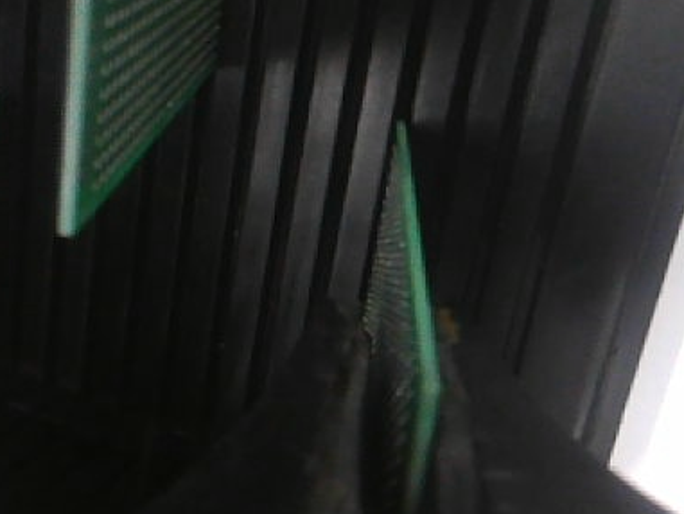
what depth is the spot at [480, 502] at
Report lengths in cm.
7.3 cm.
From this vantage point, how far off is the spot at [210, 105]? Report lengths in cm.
16.0 cm.
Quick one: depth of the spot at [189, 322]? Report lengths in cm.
17.9 cm.
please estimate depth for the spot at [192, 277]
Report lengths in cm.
17.5 cm.
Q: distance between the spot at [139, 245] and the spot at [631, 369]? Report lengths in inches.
3.8 in.
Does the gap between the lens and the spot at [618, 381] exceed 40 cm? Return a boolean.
False
